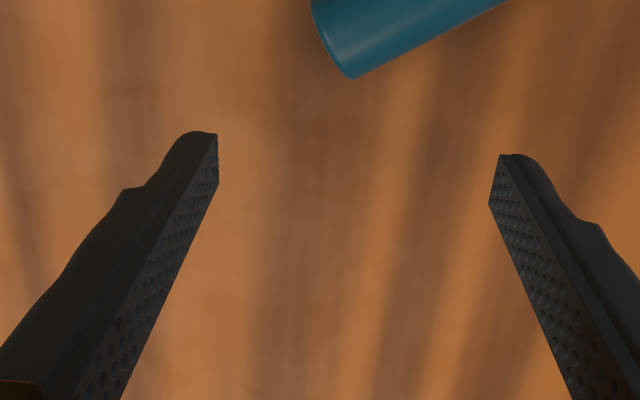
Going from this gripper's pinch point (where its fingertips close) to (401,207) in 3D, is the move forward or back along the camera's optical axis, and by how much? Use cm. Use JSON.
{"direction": "forward", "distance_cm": 3.3}

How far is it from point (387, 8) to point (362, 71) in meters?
0.019

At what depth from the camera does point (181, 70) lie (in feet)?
0.594

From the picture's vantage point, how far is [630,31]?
0.168 meters

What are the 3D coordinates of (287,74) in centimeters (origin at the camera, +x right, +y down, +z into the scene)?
(-1.0, -4.0, 18.0)

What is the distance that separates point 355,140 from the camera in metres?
0.190

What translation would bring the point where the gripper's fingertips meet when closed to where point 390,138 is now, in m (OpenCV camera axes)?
(0.013, -0.011, 0.021)

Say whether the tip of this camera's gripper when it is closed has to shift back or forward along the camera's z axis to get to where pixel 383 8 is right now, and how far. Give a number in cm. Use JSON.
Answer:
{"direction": "back", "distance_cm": 2.3}

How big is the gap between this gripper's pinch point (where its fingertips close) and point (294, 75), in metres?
0.038

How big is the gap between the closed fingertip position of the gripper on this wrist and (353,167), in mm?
27

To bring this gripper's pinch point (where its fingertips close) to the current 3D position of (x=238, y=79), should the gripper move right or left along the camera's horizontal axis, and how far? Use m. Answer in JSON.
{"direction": "left", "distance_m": 0.037}

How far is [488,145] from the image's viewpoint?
7.40 inches

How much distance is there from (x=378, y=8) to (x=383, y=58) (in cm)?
1.4

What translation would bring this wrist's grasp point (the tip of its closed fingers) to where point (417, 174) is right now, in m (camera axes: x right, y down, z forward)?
(0.023, 0.000, 0.027)

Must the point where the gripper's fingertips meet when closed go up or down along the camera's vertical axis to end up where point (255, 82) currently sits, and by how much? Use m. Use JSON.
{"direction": "up", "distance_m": 0.029}

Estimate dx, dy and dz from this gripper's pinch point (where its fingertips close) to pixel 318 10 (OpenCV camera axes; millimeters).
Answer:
(-11, -41, -18)

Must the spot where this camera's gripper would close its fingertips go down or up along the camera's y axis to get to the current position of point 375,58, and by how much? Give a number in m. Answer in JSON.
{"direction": "up", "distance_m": 0.029}

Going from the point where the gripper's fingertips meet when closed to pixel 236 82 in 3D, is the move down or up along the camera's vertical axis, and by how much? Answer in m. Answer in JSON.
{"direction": "up", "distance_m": 0.029}

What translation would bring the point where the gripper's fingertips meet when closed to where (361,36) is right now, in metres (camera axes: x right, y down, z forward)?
(0.000, -0.033, -0.020)

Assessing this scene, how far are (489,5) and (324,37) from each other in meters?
0.044
